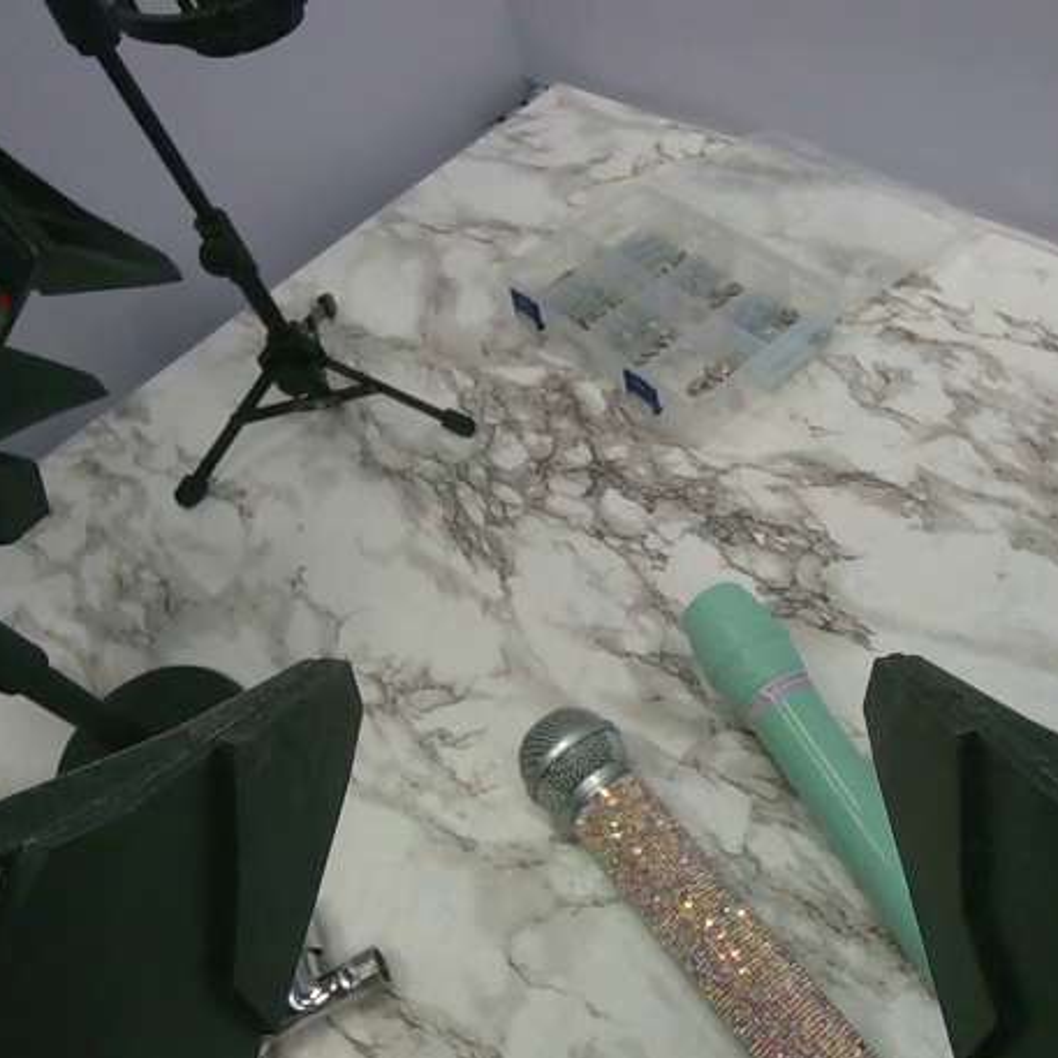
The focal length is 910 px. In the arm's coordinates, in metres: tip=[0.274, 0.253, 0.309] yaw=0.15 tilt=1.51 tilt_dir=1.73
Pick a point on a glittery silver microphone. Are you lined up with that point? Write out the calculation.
Glittery silver microphone: at (737, 961)
Going straight down, the gripper lands at: (724, 999)
Error right in the picture ~ 0.007 m
Error up in the picture ~ 0.012 m
Picture right, in the arm's axes = (cos(yaw), sin(yaw)) = (cos(0.15), sin(0.15)) = (0.989, 0.149)
Picture up, in the arm's axes = (-sin(yaw), cos(yaw)) = (-0.149, 0.989)
Move = error right * picture right + error up * picture up = 0.007 * (0.989, 0.149) + 0.012 * (-0.149, 0.989) = (0.005, 0.013) m
Target = tip + move = (0.274, 0.253) + (0.005, 0.013) = (0.279, 0.266) m
Length of the move = sqrt(0.005**2 + 0.013**2) = 0.014 m
Lined up (within 0.02 m)? 0.014 < 0.02, so yes
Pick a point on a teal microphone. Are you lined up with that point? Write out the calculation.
Teal microphone: at (746, 654)
Going straight down, the gripper lands at: (724, 999)
Error right in the picture ~ 0.020 m
Error up in the picture ~ 0.147 m
Picture right, in the arm's axes = (cos(yaw), sin(yaw)) = (cos(0.15), sin(0.15)) = (0.989, 0.149)
Picture up, in the arm's axes = (-sin(yaw), cos(yaw)) = (-0.149, 0.989)
Move = error right * picture right + error up * picture up = 0.020 * (0.989, 0.149) + 0.147 * (-0.149, 0.989) = (-0.002, 0.148) m
Target = tip + move = (0.274, 0.253) + (-0.002, 0.148) = (0.272, 0.401) m
Length of the move = sqrt((-0.002)**2 + 0.148**2) = 0.148 m
Lined up (within 0.02 m)? 0.148 >= 0.02, so no
